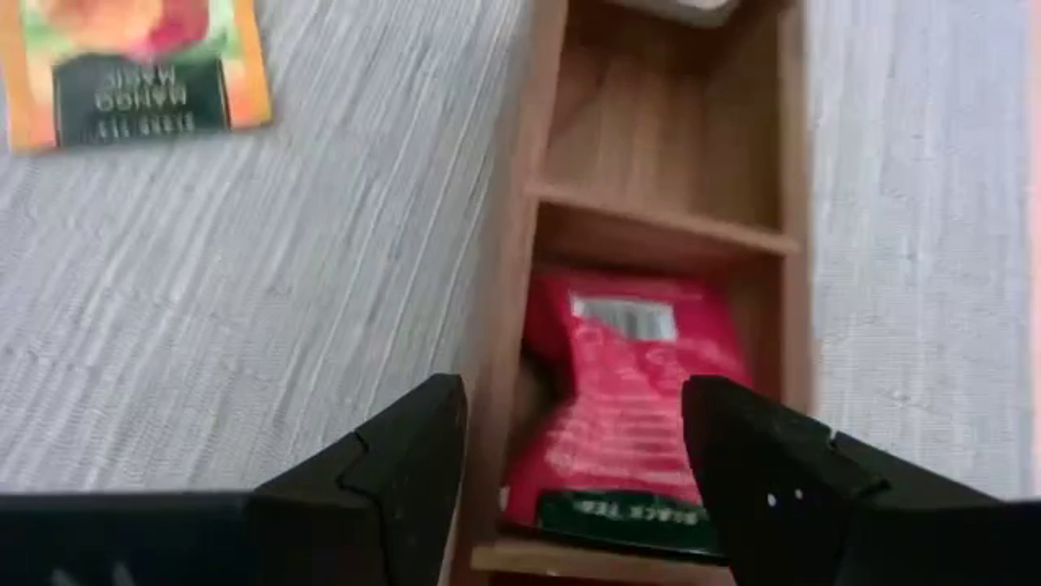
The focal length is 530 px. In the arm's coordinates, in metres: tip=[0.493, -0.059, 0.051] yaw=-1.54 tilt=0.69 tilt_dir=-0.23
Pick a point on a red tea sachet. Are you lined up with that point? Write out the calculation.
Red tea sachet: at (627, 406)
Spot straight below the gripper: (548, 396)
Offset right in the picture ~ 0.017 m
Offset up in the picture ~ -0.003 m
Picture right, in the arm's axes = (cos(yaw), sin(yaw)) = (cos(-1.54), sin(-1.54)) = (0.031, -1.000)
Picture up, in the arm's axes = (-sin(yaw), cos(yaw)) = (1.000, 0.031)
Move = offset right * picture right + offset up * picture up = 0.017 * (0.031, -1.000) + (-0.003) * (1.000, 0.031) = (-0.002, -0.017) m
New position = tip + move = (0.493, -0.059) + (-0.002, -0.017) = (0.491, -0.076) m
Distance to move = sqrt((-0.002)**2 + (-0.017)**2) = 0.017 m
Lined up (within 0.02 m)? 0.017 < 0.02, so yes
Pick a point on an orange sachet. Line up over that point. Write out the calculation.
Orange sachet: at (140, 65)
Spot straight below the gripper: (548, 396)
Offset right in the picture ~ -0.117 m
Offset up in the picture ~ 0.095 m
Picture right, in the arm's axes = (cos(yaw), sin(yaw)) = (cos(-1.54), sin(-1.54)) = (0.031, -1.000)
Picture up, in the arm's axes = (-sin(yaw), cos(yaw)) = (1.000, 0.031)
Move = offset right * picture right + offset up * picture up = -0.117 * (0.031, -1.000) + 0.095 * (1.000, 0.031) = (0.091, 0.120) m
New position = tip + move = (0.493, -0.059) + (0.091, 0.120) = (0.584, 0.061) m
Distance to move = sqrt(0.091**2 + 0.120**2) = 0.151 m
Lined up to begin with (within 0.02 m)? 0.151 >= 0.02, so no
